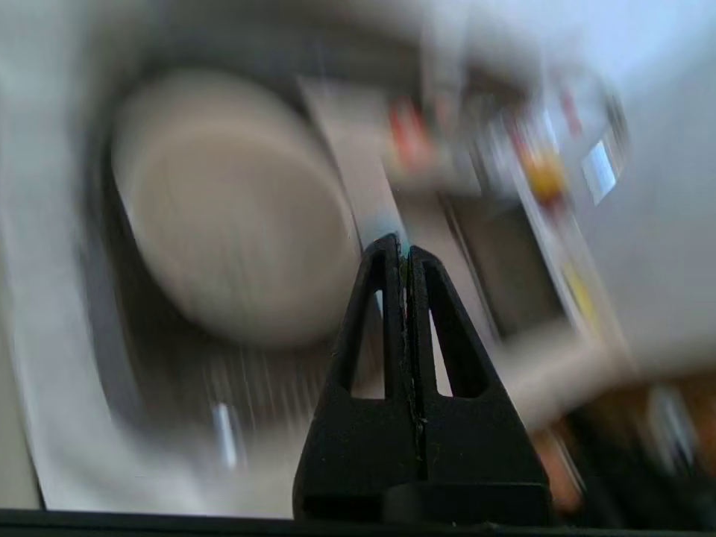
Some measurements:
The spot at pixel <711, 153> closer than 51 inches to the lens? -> Yes
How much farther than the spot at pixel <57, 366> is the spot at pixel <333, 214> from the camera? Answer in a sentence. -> Seen from the camera, the spot at pixel <333, 214> lies further off than the spot at pixel <57, 366> by about 3.9 inches.
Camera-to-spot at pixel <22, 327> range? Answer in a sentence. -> The distance between the camera and the spot at pixel <22, 327> comes out to 18.4 inches.
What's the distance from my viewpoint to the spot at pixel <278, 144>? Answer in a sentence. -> The depth of the spot at pixel <278, 144> is 21.0 inches.
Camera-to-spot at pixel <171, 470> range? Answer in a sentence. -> From the viewpoint of this photo, the spot at pixel <171, 470> is 19.2 inches away.
